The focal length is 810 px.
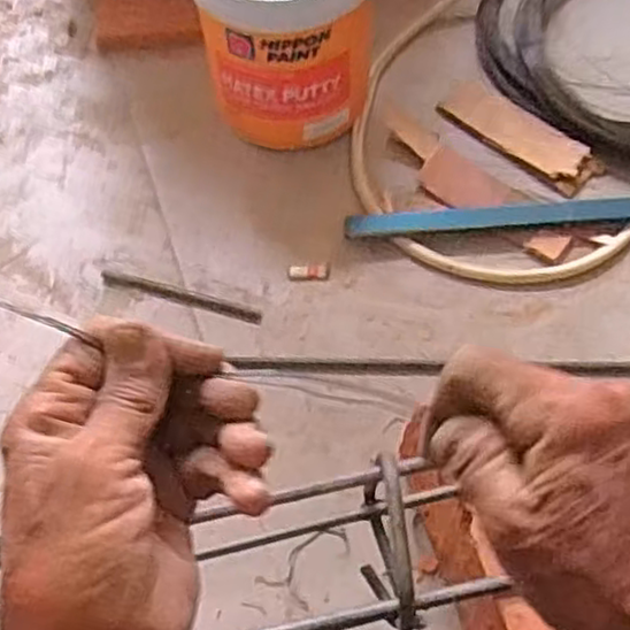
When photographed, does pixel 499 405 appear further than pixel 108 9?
No

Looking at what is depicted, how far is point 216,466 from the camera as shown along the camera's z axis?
292 mm

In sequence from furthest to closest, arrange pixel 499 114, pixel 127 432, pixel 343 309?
pixel 499 114 → pixel 343 309 → pixel 127 432

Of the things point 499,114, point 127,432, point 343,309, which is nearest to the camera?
point 127,432

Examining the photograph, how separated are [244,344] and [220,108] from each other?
9.58 inches

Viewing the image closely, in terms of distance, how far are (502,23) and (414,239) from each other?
27.4 cm

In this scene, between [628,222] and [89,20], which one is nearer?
[628,222]

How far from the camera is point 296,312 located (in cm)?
68.0

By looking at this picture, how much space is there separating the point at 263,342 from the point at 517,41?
15.92 inches

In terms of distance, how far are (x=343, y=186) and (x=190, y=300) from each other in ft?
0.569

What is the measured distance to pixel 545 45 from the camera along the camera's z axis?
806mm

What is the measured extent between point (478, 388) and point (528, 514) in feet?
0.150

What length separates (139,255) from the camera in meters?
0.701

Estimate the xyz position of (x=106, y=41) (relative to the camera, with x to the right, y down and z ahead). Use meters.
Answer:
(-0.213, -0.278, 0.815)

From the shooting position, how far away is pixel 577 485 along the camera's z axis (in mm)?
259

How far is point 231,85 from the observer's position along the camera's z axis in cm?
70.9

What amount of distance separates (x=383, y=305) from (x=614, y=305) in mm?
189

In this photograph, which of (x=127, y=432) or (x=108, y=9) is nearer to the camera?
(x=127, y=432)

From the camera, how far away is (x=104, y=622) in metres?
0.250

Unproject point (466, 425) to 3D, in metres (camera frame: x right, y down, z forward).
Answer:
(0.054, 0.040, 0.294)

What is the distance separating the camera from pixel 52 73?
0.796 m

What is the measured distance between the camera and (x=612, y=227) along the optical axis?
71.5cm

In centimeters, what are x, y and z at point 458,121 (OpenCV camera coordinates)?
(13.4, -18.3, 77.2)
